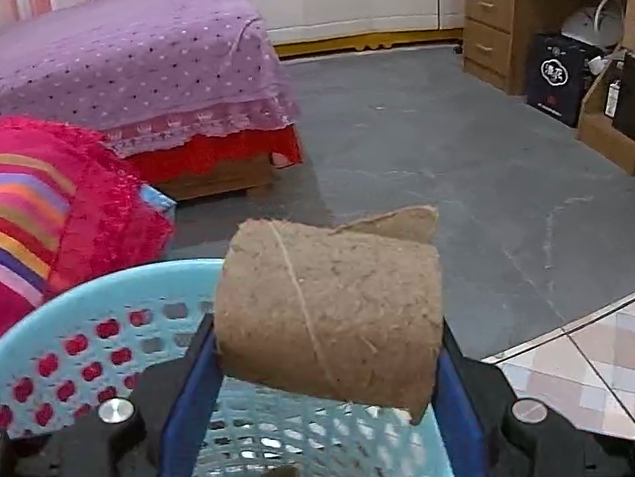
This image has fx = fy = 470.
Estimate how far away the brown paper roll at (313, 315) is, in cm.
11.1
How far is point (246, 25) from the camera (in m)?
1.019
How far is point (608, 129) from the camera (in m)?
1.337
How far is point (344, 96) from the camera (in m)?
1.928
